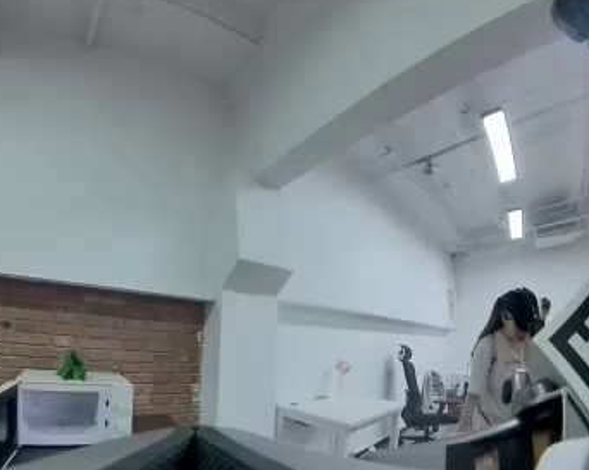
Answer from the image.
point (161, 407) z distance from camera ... 103 cm
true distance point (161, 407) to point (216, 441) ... 141 cm
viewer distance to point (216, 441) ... 7 cm
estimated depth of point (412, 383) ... 260 cm
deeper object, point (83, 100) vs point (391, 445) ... Point (391, 445)
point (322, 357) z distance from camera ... 208 cm
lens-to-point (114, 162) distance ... 118 cm
